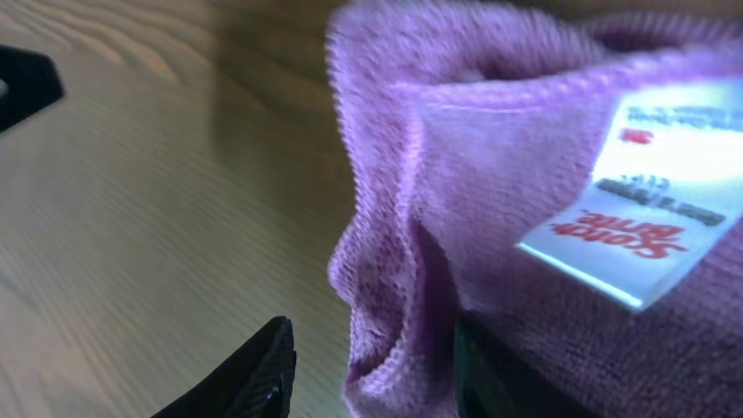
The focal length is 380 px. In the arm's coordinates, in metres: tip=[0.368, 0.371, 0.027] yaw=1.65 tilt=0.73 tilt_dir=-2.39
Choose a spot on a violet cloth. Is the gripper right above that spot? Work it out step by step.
Violet cloth: at (473, 152)
Where the gripper would land: (397, 332)
Gap right in the picture ≈ 0.022 m
Gap up in the picture ≈ 0.052 m
Picture right, in the arm's axes = (cos(yaw), sin(yaw)) = (cos(1.65), sin(1.65)) = (-0.079, 0.997)
Picture up, in the arm's axes = (-sin(yaw), cos(yaw)) = (-0.997, -0.079)
Move = gap right × picture right + gap up × picture up = 0.022 × (-0.079, 0.997) + 0.052 × (-0.997, -0.079) = (-0.054, 0.018) m
New position = tip + move = (0.368, 0.371) + (-0.054, 0.018) = (0.314, 0.389) m
Distance to move = √((-0.054)² + 0.018²) = 0.057 m
Lined up (within 0.02 m)? 0.057 ≥ 0.02, so no
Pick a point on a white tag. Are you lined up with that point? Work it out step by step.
White tag: at (656, 209)
Where the gripper would land: (397, 332)
Gap right in the picture ≈ 0.065 m
Gap up in the picture ≈ 0.034 m
Picture right, in the arm's axes = (cos(yaw), sin(yaw)) = (cos(1.65), sin(1.65)) = (-0.079, 0.997)
Picture up, in the arm's axes = (-sin(yaw), cos(yaw)) = (-0.997, -0.079)
Move = gap right × picture right + gap up × picture up = 0.065 × (-0.079, 0.997) + 0.034 × (-0.997, -0.079) = (-0.039, 0.062) m
New position = tip + move = (0.368, 0.371) + (-0.039, 0.062) = (0.329, 0.433) m
Distance to move = √((-0.039)² + 0.062²) = 0.073 m
Lined up (within 0.02 m)? 0.073 ≥ 0.02, so no
